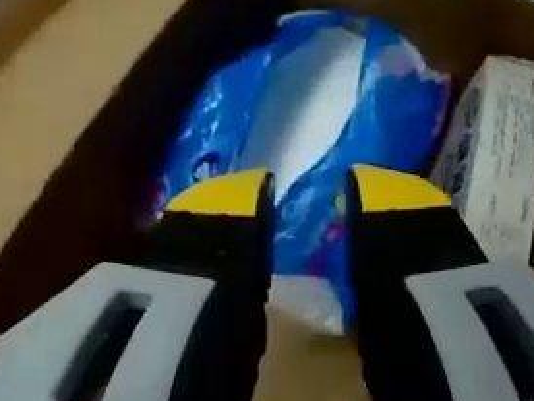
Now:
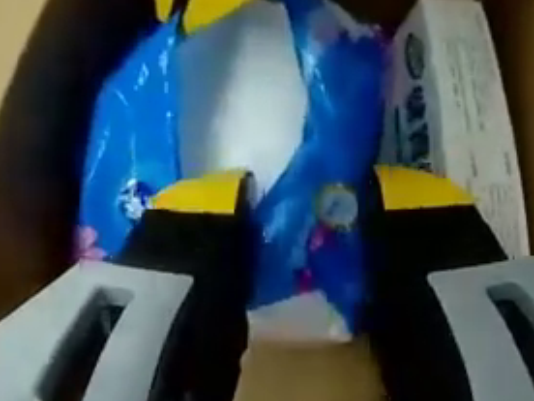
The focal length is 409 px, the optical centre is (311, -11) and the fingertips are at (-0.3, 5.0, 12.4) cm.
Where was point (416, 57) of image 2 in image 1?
[474, 108]
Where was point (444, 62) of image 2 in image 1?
[491, 114]
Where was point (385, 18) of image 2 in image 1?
[456, 72]
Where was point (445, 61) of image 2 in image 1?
[493, 113]
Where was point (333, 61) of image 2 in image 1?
[393, 88]
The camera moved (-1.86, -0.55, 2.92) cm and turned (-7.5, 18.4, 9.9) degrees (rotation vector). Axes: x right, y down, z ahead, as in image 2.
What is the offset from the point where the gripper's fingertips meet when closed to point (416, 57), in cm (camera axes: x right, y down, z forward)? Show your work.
In image 1: (474, 108)
Lens distortion: too large to triangulate
Estimated depth ≈ 14.4 cm
Right of the camera = (x - centre x) * depth / focal length = (416 - 311) * 14.4 / 409 = 3.7 cm
Down from the camera = (y - centre y) * depth / focal length = (57 - (-11)) * 14.4 / 409 = 2.4 cm
Offset = (right, down, depth) - fingertips = (3.7, 2.4, 14.4) - (-0.3, 5.0, 12.4) = (4.0, -2.6, 2.0) cm
Between the fingers? no
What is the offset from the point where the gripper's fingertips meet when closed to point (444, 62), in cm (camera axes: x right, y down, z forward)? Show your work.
In image 1: (491, 114)
Lens distortion: too large to triangulate
Estimated depth ≈ 13.2 cm
Right of the camera ≈ 4.5 cm
Down from the camera ≈ 2.5 cm
Offset = (right, down, depth) - fingertips = (4.5, 2.5, 13.2) - (-0.3, 5.0, 12.4) = (4.8, -2.5, 0.8) cm
Between the fingers? no
